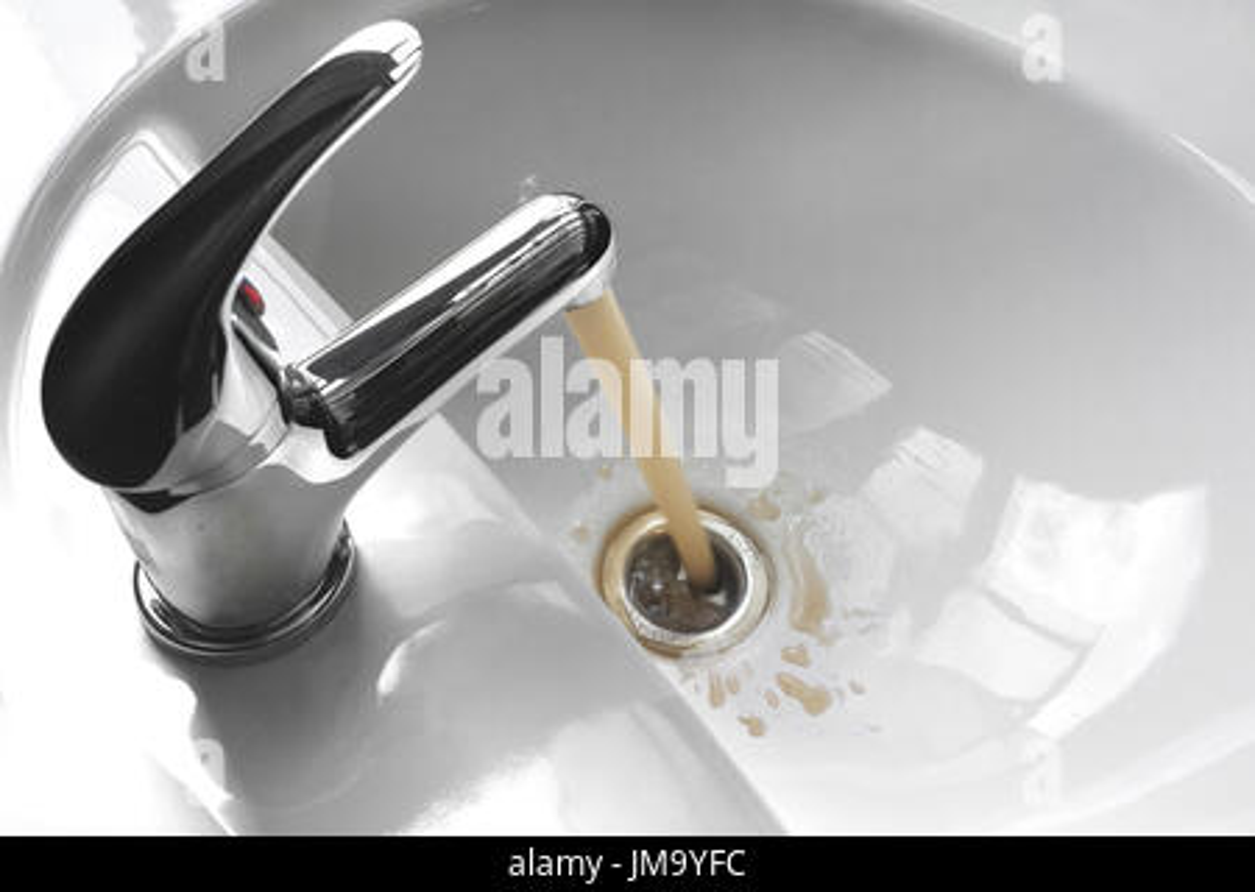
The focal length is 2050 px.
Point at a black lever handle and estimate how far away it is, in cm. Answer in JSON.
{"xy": [193, 274], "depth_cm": 46.1}
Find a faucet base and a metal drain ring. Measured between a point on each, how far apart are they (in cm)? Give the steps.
Faucet base: pixel (249, 634), depth: about 54.5 cm
Metal drain ring: pixel (734, 561), depth: about 68.3 cm
Offset across the image: about 13.7 cm
Depth offset = 68.3 - 54.5 = 13.8 cm
Straight-line distance = sqrt(offset across the image^2 + depth offset^2) = sqrt(13.7^2 + 13.8^2) = 19.4 cm
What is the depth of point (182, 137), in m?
0.648
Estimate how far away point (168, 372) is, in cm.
46.6
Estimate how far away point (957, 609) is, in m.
0.646
